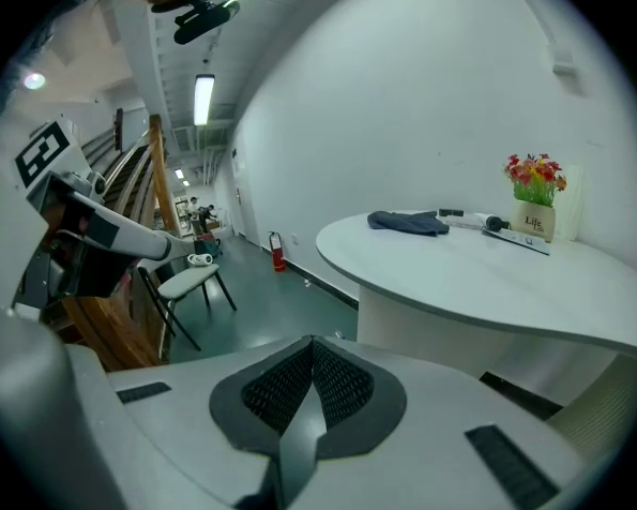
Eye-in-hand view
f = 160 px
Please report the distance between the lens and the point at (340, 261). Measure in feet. 0.7
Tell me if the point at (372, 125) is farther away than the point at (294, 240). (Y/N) N
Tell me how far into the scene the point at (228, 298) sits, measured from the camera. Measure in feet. 4.0
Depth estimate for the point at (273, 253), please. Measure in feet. 5.9
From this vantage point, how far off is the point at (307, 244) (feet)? 4.7
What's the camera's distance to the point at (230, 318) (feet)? 3.8
